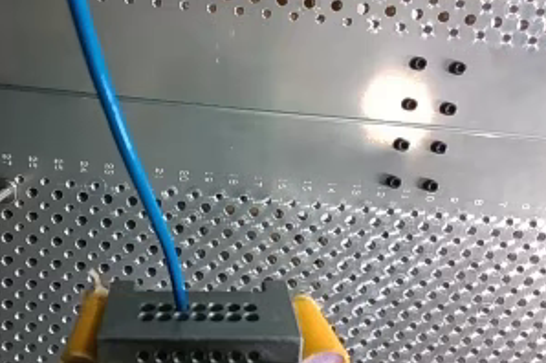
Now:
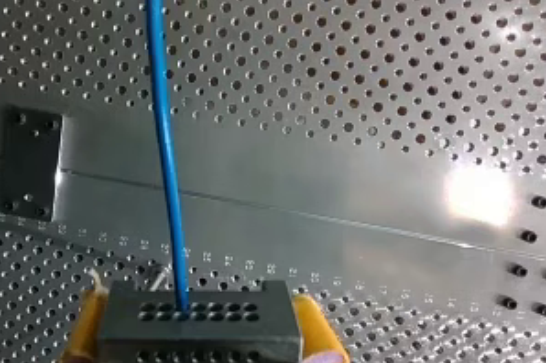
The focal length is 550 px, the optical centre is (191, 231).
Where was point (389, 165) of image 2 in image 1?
[251, 35]
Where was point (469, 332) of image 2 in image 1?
[354, 218]
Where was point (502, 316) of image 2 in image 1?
[387, 196]
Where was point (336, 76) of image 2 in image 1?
out of view
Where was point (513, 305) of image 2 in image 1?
[397, 183]
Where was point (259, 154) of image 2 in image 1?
[101, 34]
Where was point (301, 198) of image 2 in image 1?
[157, 84]
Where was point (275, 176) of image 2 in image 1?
[124, 59]
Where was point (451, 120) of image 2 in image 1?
out of view
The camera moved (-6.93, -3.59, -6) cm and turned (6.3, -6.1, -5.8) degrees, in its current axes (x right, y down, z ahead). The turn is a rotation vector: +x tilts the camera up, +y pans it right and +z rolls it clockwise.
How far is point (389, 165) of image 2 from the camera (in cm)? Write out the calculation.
In image 1: (251, 35)
Lens distortion: small
Without the rotation = (251, 35) rotated by (-6.3, 6.1, 5.8) degrees = (325, 108)
Parallax in x = 325 − 389 = -64 px
Pixels from centre = 325 − 191 = 134 px
Depth = (focal length × move right − pixels from centre × move ahead) / parallax = (550 × (-6.93) − 134 × (-6)) / (-64) = (-3811.5 − (-804)) / (-64) = -3007.5 / (-64) = 47.0 cm
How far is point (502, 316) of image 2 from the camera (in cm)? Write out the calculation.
In image 1: (387, 196)
Lens distortion: small
Without the rotation = (387, 196) rotated by (-6.3, 6.1, 5.8) degrees = (456, 280)
Parallax in x = 456 − 502 = -46 px
Pixels from centre = 456 − 191 = 265 px
Depth = (focal length × move right − pixels from centre × move ahead) / parallax = (550 × (-6.93) − 265 × (-6)) / (-46) = (-3811.5 − (-1590)) / (-46) = -2221.5 / (-46) = 48.3 cm
